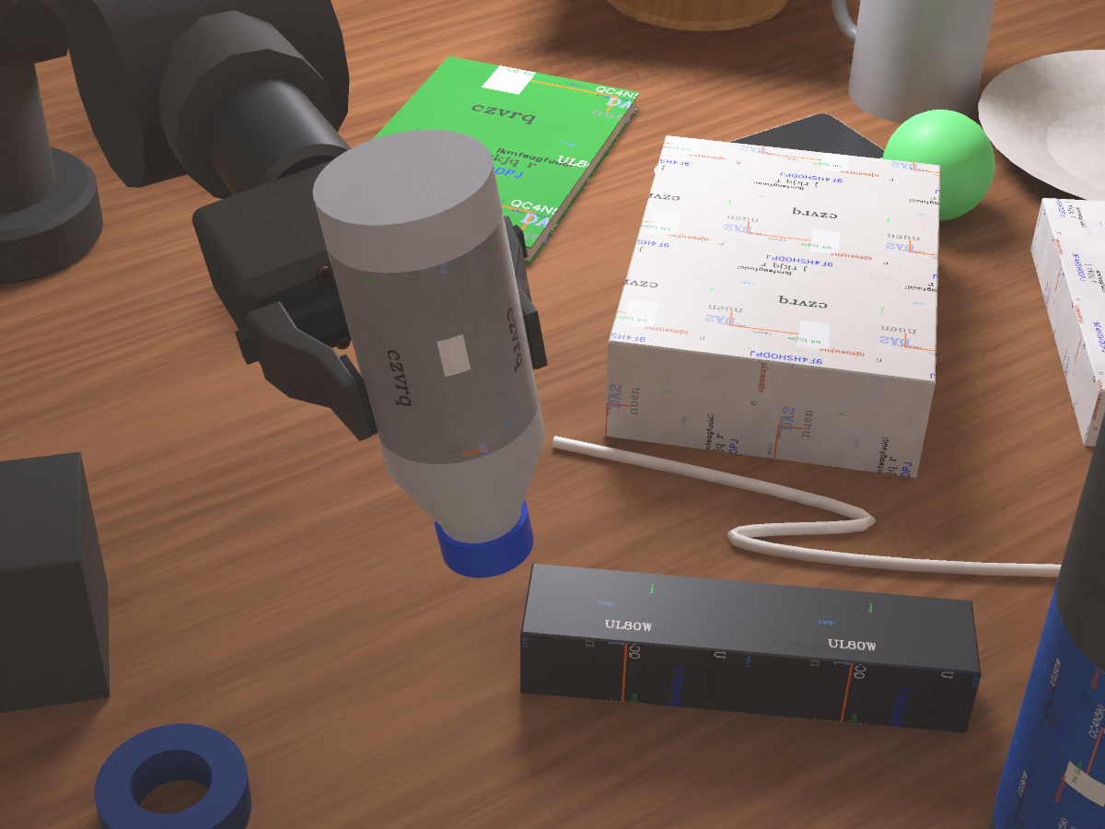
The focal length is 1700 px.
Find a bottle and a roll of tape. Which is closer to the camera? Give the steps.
Bottle: pixel (438, 334), depth ≈ 46.4 cm
Roll of tape: pixel (174, 763), depth ≈ 68.9 cm
Depths: 46.4 < 68.9
Answer: bottle
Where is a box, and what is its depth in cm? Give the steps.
Position in the image: (781, 308)
Opposite edges: (625, 281), (935, 322)
Size in the image = √((935 − 625)² + (322 − 281)²) = 313 px
True size ≈ 15.8 cm
Distance = focal length × true size / size in the image = 1700 × 15.8 / 313 = 85.8 cm
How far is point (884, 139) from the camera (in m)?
1.119
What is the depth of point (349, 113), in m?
1.134
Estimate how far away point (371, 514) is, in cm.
82.4
